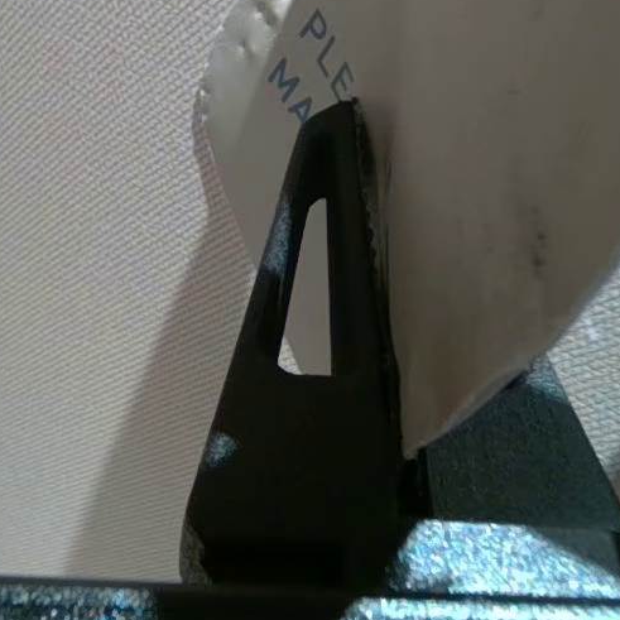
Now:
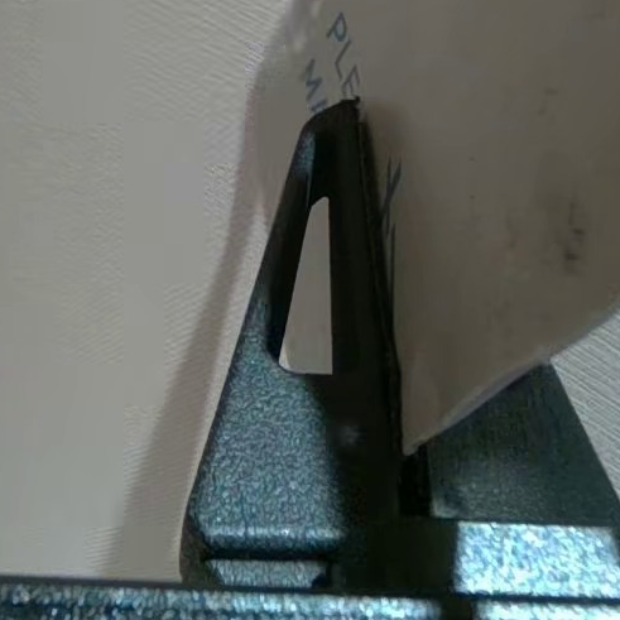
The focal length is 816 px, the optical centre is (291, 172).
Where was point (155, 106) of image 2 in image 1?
out of view
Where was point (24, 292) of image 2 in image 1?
out of view
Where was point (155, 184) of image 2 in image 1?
out of view
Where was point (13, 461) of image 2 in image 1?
out of view
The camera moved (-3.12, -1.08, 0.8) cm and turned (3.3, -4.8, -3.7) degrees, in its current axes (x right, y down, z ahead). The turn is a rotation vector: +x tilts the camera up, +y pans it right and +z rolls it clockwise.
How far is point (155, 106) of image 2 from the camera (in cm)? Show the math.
Same point in image 1: out of view, so can't triangulate
Estimated depth ≈ 16.6 cm
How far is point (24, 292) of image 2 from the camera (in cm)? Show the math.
Same point in image 1: out of view, so can't triangulate
Estimated depth ≈ 21.4 cm
